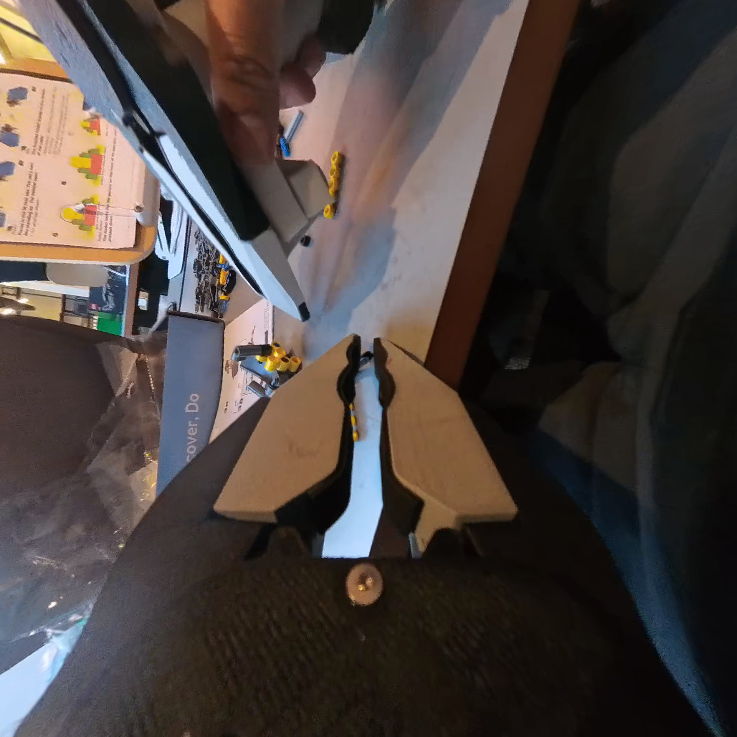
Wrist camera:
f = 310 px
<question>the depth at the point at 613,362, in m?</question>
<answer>I'd estimate 0.193 m.</answer>
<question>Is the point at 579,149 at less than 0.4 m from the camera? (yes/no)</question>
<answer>Yes</answer>
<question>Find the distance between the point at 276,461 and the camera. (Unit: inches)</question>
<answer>Close to 2.9 in.</answer>
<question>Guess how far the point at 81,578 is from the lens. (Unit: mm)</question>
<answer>285 mm.</answer>
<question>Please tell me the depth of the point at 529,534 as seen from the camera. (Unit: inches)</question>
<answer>2.4 in, roughly.</answer>
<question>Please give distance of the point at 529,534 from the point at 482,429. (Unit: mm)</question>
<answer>That's roughly 28 mm.</answer>
